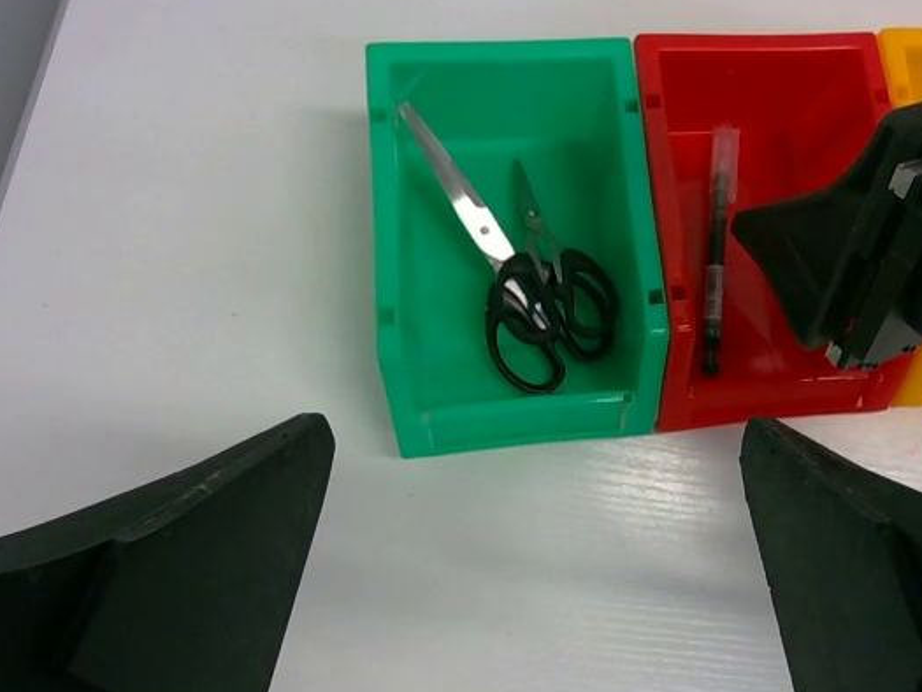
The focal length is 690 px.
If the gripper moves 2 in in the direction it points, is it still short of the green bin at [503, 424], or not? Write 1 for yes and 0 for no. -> 1
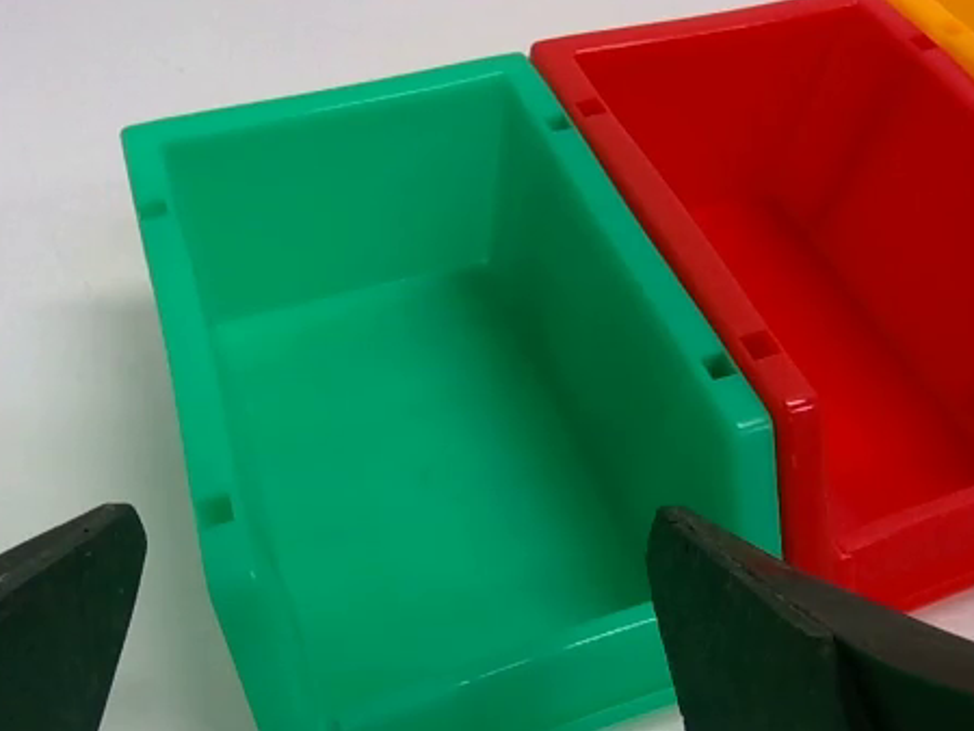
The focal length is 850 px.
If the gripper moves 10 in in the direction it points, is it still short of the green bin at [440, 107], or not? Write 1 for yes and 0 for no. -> 0
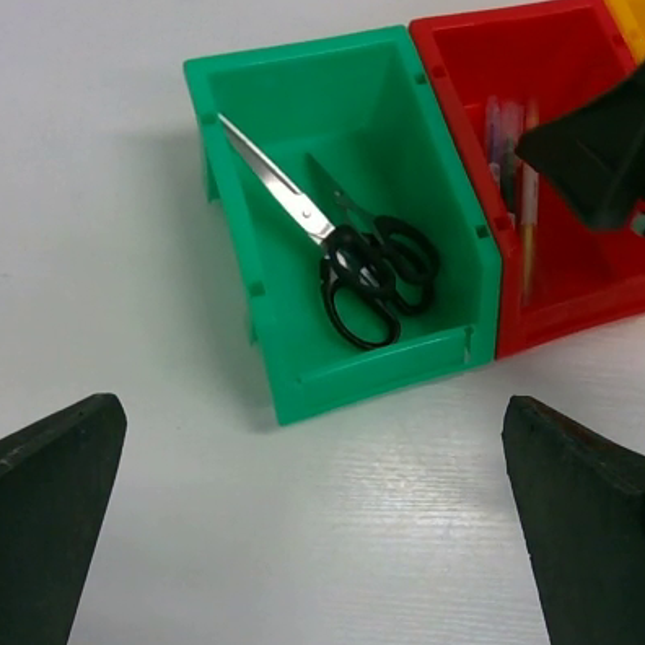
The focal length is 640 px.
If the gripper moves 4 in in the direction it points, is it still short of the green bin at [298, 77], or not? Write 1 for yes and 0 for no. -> 1
